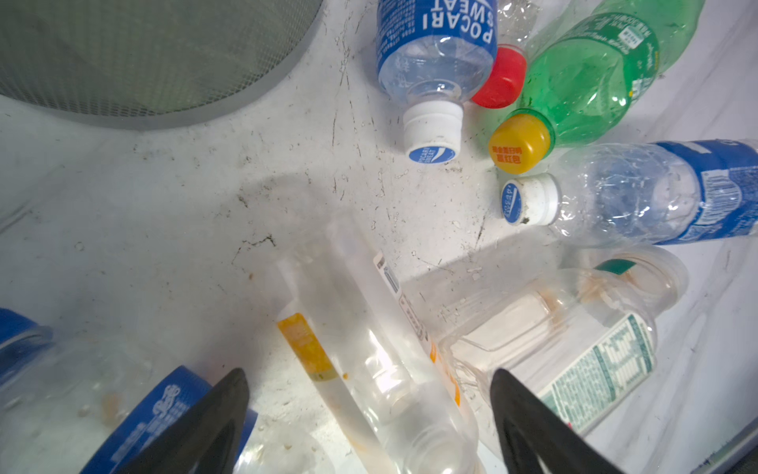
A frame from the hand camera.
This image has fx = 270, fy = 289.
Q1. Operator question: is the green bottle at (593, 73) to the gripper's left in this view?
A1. No

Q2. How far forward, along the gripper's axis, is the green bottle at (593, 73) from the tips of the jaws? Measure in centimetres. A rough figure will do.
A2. 11 cm ahead.

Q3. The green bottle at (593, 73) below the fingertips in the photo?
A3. No.

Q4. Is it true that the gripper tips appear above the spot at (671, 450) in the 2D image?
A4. Yes.

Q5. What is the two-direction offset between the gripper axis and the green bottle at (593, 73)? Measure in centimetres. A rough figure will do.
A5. It's 12 cm to the right and 10 cm up.

